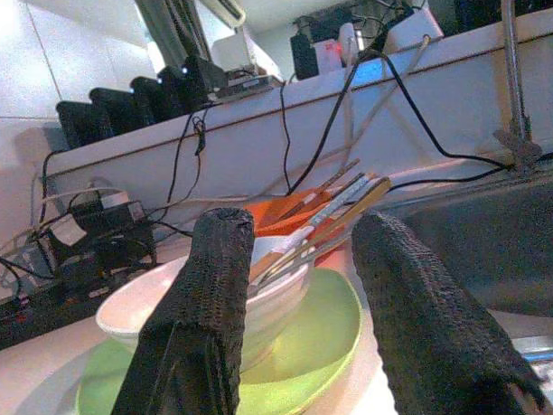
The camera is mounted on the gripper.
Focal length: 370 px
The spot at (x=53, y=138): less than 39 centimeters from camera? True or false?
false
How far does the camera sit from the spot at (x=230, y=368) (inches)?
2.6 inches.
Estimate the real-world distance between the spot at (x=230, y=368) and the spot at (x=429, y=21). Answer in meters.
The distance is about 0.621 meters.
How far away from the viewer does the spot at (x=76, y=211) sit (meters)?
Approximately 0.634 meters.
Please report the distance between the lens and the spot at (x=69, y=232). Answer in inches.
Roughly 23.3 inches from the viewpoint.
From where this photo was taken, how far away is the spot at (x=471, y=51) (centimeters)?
About 56.0 centimeters.
